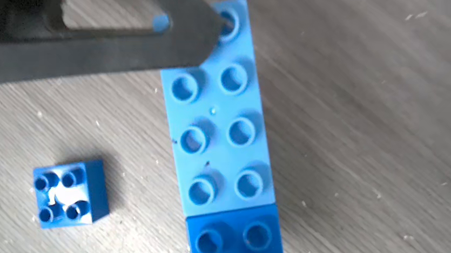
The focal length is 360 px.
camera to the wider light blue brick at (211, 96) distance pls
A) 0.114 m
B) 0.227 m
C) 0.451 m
A) 0.114 m
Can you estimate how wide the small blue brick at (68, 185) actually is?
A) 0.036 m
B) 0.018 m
A) 0.036 m
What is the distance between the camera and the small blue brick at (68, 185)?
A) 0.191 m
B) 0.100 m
A) 0.191 m
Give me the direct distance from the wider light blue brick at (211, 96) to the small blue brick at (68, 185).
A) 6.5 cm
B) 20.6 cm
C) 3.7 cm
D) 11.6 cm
D) 11.6 cm
